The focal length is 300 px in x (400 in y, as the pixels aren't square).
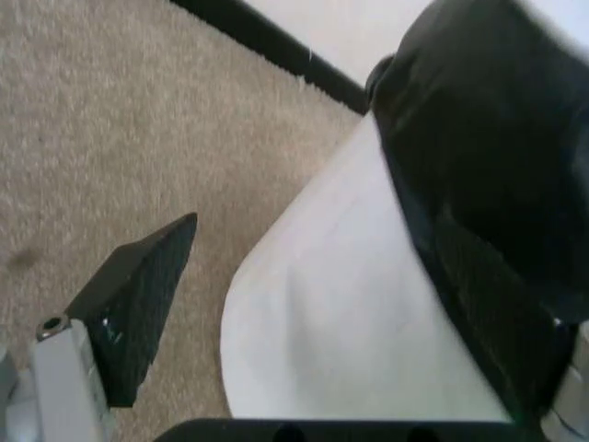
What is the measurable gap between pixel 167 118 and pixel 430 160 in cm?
31.5

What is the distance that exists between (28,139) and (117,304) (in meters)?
0.261

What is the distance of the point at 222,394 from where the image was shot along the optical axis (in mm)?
283

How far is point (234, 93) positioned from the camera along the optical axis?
46.3 cm

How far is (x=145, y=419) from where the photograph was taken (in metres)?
0.235

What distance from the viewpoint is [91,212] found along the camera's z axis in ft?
0.864

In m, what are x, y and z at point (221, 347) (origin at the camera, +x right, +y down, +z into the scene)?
(-0.071, 0.092, 0.292)

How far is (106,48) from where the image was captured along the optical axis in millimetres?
333

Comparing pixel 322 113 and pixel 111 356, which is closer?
pixel 111 356

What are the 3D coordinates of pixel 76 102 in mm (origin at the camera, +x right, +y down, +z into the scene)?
(-214, -89, 289)

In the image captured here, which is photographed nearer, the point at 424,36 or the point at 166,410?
the point at 424,36

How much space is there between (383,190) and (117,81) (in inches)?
12.30

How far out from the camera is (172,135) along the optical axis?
35.5 centimetres

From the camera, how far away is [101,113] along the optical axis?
0.303 metres

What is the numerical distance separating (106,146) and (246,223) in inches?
6.52

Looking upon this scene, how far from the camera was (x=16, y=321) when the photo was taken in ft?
0.673

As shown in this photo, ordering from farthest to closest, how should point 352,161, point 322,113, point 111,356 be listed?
point 322,113 → point 352,161 → point 111,356

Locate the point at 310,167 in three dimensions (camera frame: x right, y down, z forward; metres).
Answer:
(0.030, -0.076, 0.539)

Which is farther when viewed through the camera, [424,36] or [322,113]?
[322,113]

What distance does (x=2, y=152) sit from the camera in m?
0.234

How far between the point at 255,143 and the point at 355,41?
1.002 ft

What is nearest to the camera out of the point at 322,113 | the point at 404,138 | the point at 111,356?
the point at 111,356

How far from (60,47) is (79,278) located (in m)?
0.186
